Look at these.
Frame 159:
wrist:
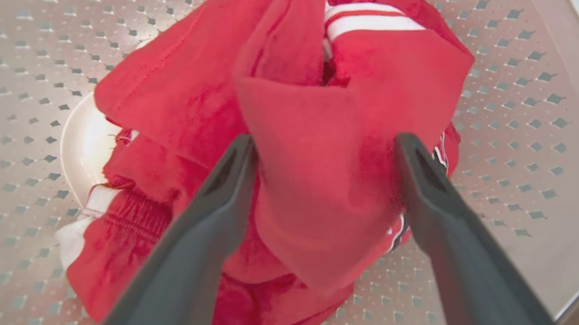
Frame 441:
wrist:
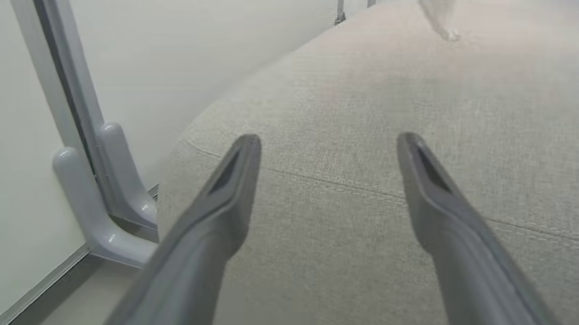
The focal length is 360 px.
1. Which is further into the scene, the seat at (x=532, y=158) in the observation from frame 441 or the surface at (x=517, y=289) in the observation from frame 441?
the seat at (x=532, y=158) in the observation from frame 441
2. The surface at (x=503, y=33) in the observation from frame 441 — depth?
48.4 cm
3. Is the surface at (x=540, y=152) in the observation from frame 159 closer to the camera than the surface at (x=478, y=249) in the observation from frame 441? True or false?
false
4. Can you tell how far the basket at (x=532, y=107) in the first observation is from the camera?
18.4 cm
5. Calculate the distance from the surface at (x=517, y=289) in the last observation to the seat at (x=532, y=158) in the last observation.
25.2 cm
